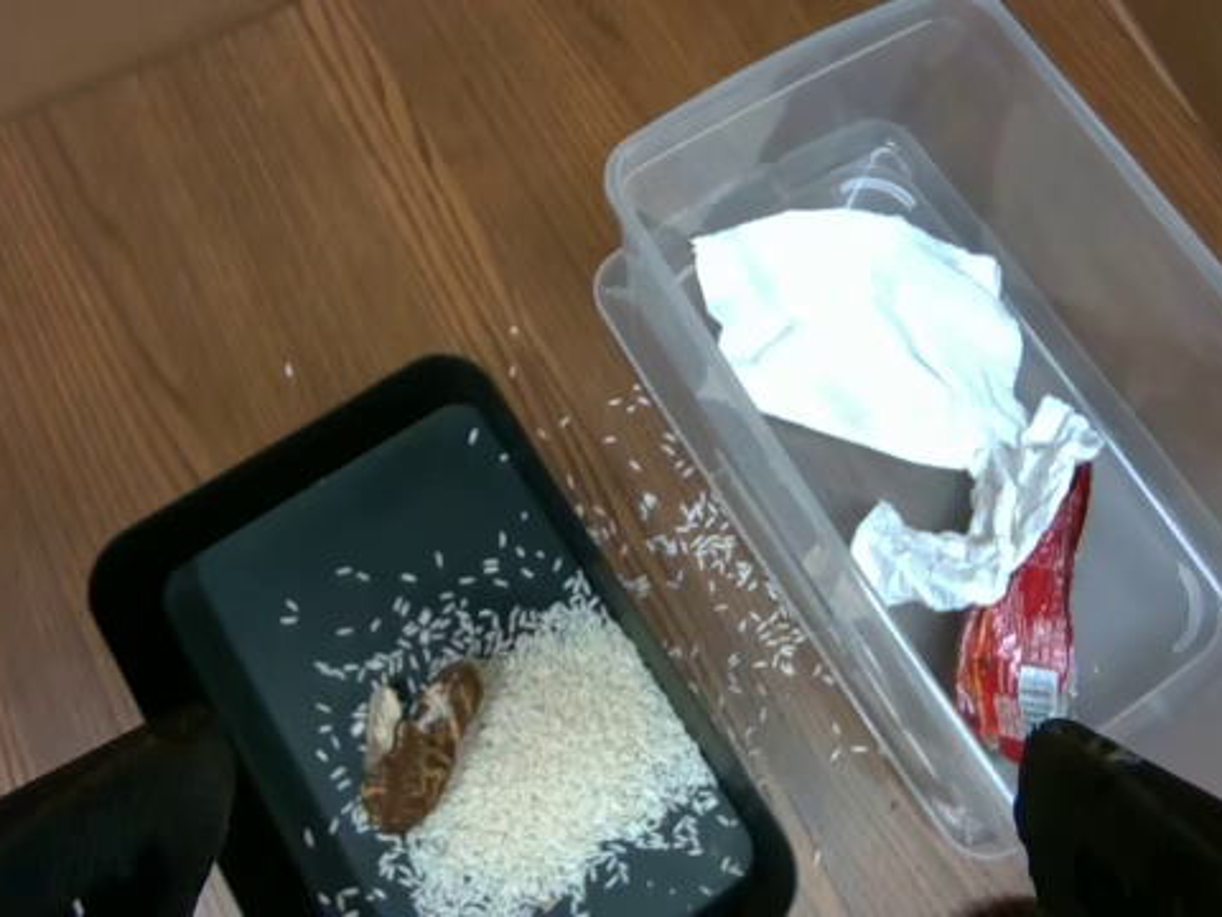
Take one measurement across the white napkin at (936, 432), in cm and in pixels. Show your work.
True size ~ 19.3 cm
Endpoints: (800, 212), (1017, 563)
Size in pixels = sqrt((1017 - 800)**2 + (563 - 212)**2) = 413 px
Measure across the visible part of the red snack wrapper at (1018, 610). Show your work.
True size ~ 4.1 cm
Endpoints: (975, 607), (1069, 615)
Size in pixels = sqrt((1069 - 975)**2 + (615 - 607)**2) = 94 px
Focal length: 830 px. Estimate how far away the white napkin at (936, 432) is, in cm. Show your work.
Distance = focal length * true size / size in pixels = 830 * 19.3 / 413 = 38.8 cm
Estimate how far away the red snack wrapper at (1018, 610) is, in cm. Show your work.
Distance = focal length * true size / size in pixels = 830 * 4.1 / 94 = 36.2 cm
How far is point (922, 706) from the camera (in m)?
0.299
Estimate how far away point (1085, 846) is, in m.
0.082
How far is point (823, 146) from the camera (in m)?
0.412
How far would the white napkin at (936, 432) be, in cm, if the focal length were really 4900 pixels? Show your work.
Distance = focal length * true size / size in pixels = 4900 * 19.3 / 413 = 229.0 cm
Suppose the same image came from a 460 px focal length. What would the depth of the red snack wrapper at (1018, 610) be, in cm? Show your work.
Distance = focal length * true size / size in pixels = 460 * 4.1 / 94 = 20.1 cm
